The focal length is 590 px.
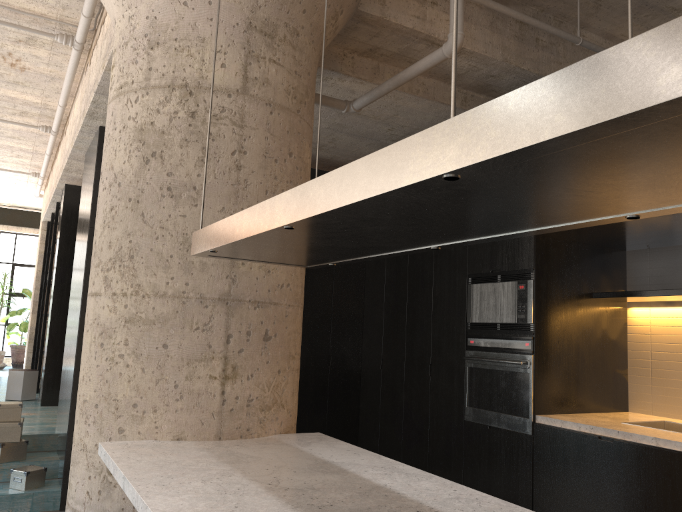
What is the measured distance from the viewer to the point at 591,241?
13.9 ft

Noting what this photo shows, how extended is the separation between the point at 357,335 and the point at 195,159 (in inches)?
140

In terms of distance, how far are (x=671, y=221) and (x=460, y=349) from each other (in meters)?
1.80

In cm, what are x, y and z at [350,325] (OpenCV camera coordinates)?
(10, 69, 585)

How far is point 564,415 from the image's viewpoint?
13.3ft

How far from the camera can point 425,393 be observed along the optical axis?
4.95 meters

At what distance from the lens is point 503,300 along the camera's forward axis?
4.30 metres

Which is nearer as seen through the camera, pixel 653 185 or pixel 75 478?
pixel 653 185

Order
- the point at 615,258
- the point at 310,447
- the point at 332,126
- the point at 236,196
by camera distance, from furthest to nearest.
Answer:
the point at 332,126
the point at 615,258
the point at 236,196
the point at 310,447

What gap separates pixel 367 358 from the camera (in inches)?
228

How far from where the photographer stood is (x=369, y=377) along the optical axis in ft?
18.8

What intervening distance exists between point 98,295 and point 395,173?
2.03 meters

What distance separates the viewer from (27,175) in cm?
931

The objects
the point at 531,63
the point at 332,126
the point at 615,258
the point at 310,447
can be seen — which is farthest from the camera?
the point at 332,126

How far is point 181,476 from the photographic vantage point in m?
1.90

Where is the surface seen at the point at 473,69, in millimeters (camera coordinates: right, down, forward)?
(937, -1318, 4166)

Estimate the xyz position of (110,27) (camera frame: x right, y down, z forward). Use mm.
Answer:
(-1420, -1412, 3646)

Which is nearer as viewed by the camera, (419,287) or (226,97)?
(226,97)

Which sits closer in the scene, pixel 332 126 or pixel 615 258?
pixel 615 258

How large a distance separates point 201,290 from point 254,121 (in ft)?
2.69

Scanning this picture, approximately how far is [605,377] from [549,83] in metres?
4.07

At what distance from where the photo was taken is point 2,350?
11.9 metres

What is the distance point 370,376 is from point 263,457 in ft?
11.6
